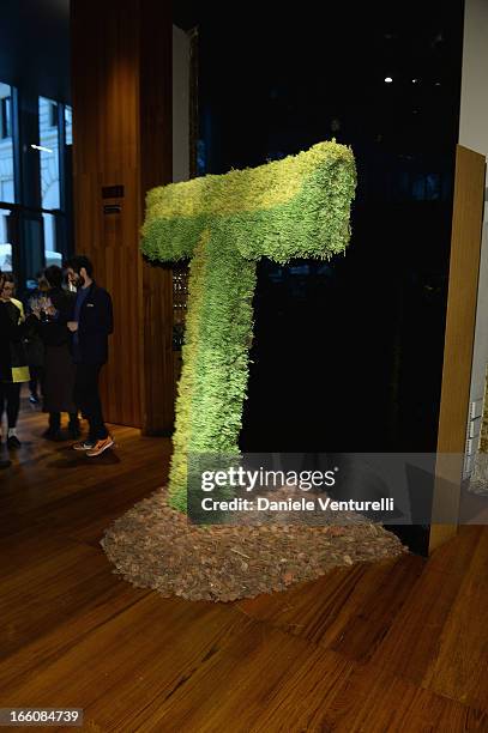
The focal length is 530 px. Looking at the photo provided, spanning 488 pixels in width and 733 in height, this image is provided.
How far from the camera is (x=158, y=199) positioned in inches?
143

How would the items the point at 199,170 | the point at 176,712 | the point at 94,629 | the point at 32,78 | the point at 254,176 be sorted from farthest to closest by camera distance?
1. the point at 32,78
2. the point at 199,170
3. the point at 254,176
4. the point at 94,629
5. the point at 176,712

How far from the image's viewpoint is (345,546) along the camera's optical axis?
10.5 ft

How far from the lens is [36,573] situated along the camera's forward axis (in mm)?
2916

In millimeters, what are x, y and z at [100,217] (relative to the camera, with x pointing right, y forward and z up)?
(-1588, 5855, 1647)

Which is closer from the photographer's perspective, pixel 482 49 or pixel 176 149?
pixel 482 49

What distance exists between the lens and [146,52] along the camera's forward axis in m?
5.21

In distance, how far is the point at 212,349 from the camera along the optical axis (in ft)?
10.8

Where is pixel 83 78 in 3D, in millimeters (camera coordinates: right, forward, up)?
(-1754, 5793, 3148)

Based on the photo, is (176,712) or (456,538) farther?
(456,538)

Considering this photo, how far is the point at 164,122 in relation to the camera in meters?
5.42

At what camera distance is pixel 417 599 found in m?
2.72

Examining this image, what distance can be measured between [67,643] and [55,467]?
96.4 inches

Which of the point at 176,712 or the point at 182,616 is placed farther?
the point at 182,616

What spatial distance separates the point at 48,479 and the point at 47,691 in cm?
244

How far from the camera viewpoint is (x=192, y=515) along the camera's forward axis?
3383mm

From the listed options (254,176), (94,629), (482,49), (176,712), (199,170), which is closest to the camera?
(176,712)

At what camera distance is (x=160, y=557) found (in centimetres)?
299

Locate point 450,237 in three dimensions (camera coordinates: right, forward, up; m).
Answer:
(1.15, 2.96, 0.72)

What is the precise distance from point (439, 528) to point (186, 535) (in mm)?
1551

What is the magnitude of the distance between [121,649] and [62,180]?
9.72 m

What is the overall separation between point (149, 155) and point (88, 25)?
167 cm

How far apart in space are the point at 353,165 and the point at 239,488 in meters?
2.33
